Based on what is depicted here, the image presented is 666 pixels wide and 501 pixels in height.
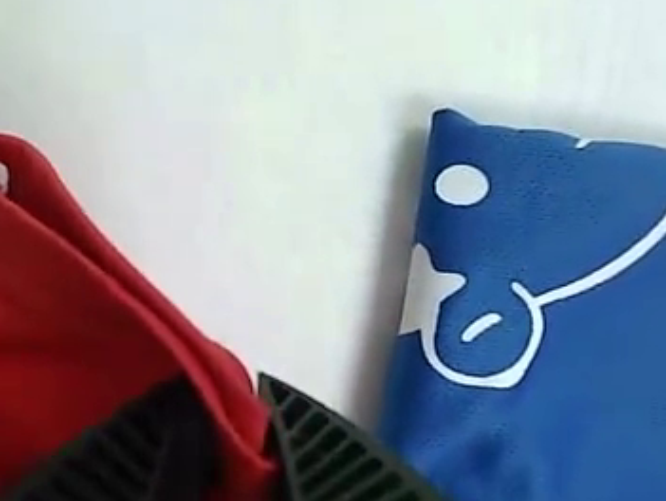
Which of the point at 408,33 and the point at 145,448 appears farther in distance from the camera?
the point at 408,33

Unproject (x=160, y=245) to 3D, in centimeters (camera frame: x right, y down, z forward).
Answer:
(-4.3, -0.1, 21.0)

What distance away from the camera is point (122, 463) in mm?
106

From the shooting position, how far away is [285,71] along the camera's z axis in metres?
0.211

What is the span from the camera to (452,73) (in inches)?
8.42

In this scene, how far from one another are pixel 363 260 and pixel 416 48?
0.054 metres

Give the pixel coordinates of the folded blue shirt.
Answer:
[606,446]

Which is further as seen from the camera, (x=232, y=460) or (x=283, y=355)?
(x=283, y=355)

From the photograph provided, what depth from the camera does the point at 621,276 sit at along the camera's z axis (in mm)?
198

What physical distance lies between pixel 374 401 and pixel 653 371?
6.6 cm

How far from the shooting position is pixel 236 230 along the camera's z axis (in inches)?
8.33

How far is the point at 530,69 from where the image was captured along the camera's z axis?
0.706ft

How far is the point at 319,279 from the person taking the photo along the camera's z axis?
21.4 centimetres

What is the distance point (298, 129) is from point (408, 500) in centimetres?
12.4

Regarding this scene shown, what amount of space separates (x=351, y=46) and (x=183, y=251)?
6.5 cm

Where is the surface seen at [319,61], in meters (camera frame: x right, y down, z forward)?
(-0.003, -0.046, 0.211)

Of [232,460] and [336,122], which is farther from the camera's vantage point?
[336,122]

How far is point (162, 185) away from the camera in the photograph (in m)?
0.210
